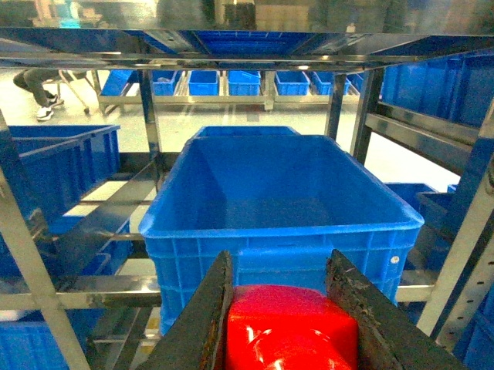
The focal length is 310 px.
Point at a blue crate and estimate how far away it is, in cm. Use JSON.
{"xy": [272, 244], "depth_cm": 33.8}
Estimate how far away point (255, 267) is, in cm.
33.8
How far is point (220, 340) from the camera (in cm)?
7.0
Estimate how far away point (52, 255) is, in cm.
48.5
